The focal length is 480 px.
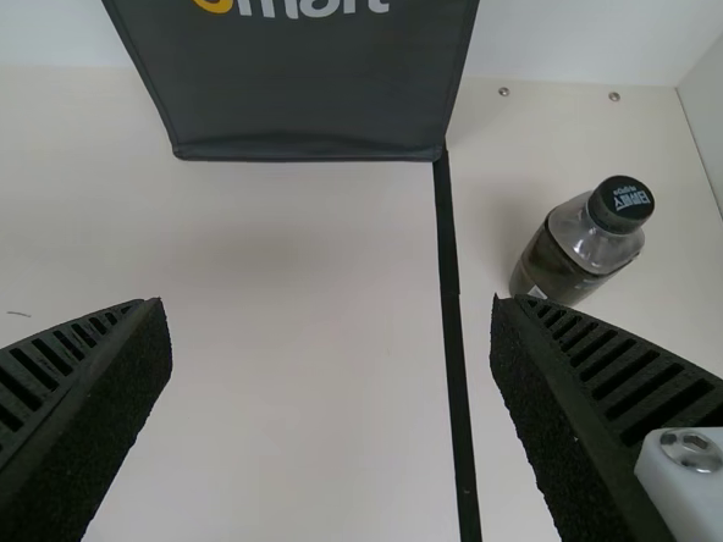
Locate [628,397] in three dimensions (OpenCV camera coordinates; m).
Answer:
(0.043, 0.021, 0.077)

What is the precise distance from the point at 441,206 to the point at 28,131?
47.0 centimetres

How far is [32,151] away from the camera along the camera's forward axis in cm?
52.9

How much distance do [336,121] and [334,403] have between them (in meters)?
0.273

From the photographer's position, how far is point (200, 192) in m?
0.512

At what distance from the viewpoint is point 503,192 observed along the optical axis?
52.7 cm

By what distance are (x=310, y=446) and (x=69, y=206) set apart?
352mm

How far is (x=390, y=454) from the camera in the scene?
1.325 ft

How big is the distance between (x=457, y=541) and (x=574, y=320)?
347 mm

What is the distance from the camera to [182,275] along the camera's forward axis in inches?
18.48

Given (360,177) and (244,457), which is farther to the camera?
(360,177)

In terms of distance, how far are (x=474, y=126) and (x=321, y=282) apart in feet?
0.880

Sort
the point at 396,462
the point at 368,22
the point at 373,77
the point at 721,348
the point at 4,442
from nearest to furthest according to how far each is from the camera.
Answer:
the point at 4,442, the point at 368,22, the point at 396,462, the point at 373,77, the point at 721,348

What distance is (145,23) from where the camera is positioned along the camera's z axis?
1.262 ft

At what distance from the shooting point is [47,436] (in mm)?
70

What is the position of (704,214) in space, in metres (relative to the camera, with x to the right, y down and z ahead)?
(0.380, -0.063, 0.525)

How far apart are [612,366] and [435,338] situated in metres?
0.370

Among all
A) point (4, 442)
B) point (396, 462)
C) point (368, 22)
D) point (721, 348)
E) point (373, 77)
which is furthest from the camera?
point (721, 348)

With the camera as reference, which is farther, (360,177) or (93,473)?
(360,177)

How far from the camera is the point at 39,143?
1.752 ft

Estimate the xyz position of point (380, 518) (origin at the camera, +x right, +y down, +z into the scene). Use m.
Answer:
(0.015, 0.200, 0.382)

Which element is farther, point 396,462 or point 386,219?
point 386,219

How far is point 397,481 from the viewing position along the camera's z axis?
1.296 feet
